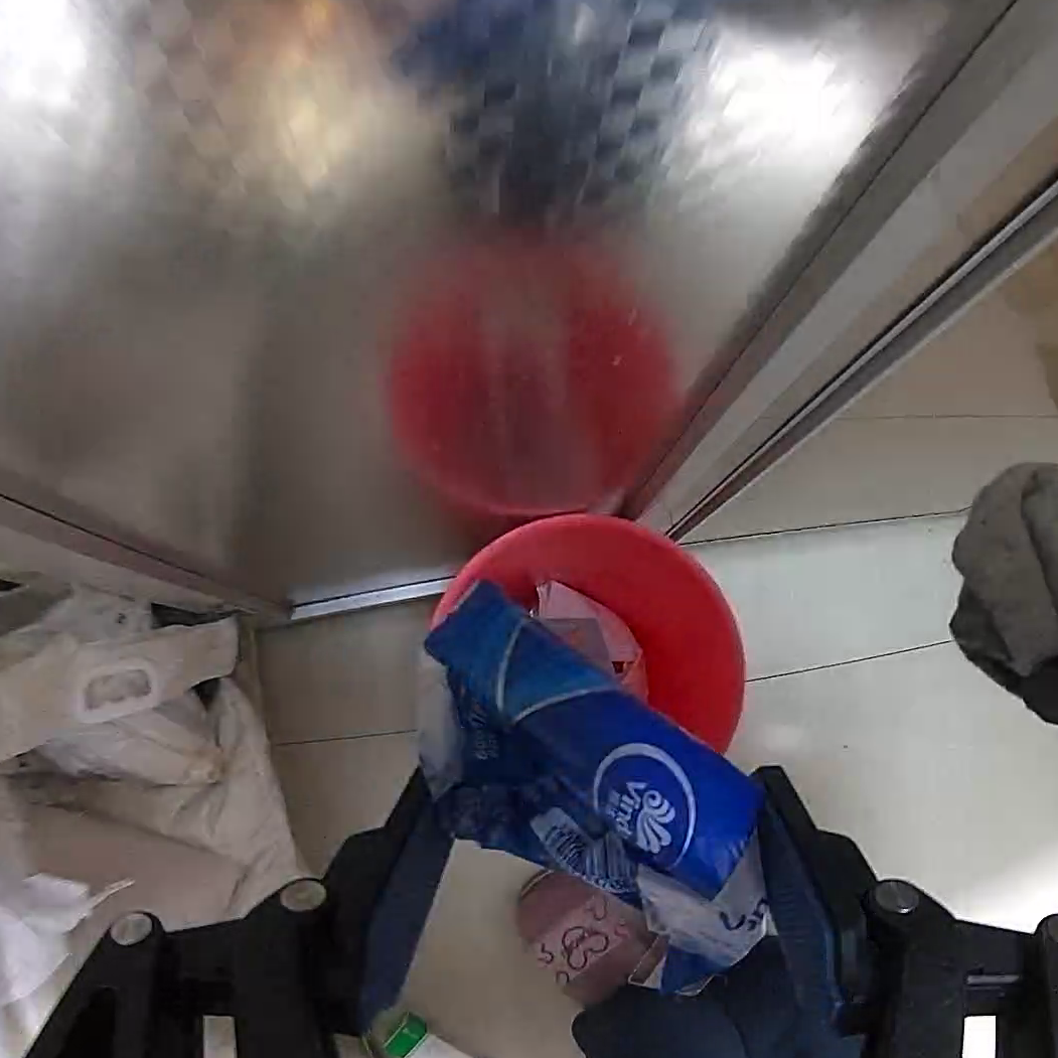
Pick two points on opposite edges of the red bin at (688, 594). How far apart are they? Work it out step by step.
Actual size ≈ 17.9 cm
Edges: (480, 551), (746, 667)
Apparent size = √((746 - 480)² + (667 - 551)²) = 290 px
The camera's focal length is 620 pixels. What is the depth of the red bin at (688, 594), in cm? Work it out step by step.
Distance = focal length · actual size / apparent size = 620 · 17.9 / 290 = 38.3 cm
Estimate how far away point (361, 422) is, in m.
0.20
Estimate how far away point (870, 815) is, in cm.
62.4
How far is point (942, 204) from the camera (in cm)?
10.6
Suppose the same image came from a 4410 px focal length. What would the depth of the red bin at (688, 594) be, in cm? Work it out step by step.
Distance = focal length · actual size / apparent size = 4410 · 17.9 / 290 = 272.2 cm
